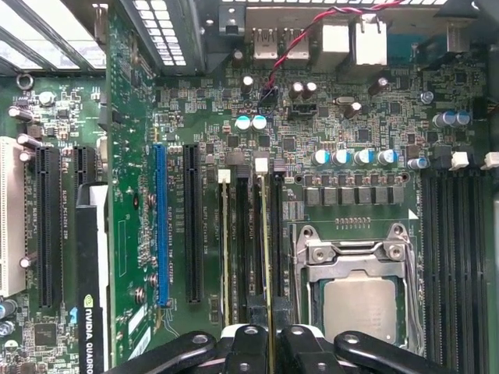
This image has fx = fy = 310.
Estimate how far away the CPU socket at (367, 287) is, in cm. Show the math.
Real size ≈ 7.3 cm
Edge pixels: (295, 289), (415, 287)
Apparent size = √((415 - 295)² + (289 - 287)²) = 120 px
Depth = focal length × real size / apparent size = 310 × 7.3 / 120 = 18.9 cm
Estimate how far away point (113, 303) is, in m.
0.110
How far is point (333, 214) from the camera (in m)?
0.186
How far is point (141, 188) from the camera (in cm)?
14.3
